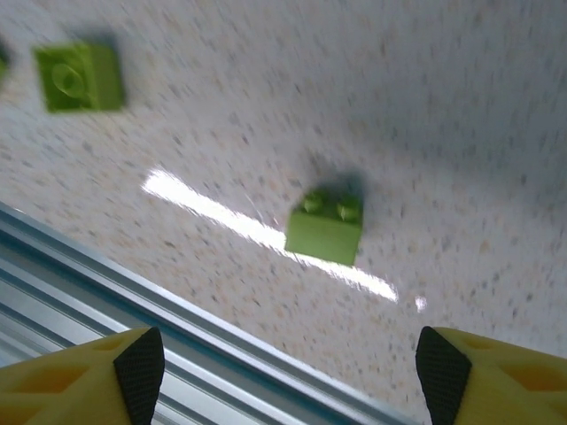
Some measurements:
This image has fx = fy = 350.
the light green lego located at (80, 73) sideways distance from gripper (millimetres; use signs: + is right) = -101
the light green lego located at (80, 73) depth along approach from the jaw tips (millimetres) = 111
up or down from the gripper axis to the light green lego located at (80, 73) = up
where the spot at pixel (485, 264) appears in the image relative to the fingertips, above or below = above
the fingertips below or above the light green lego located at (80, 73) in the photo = below
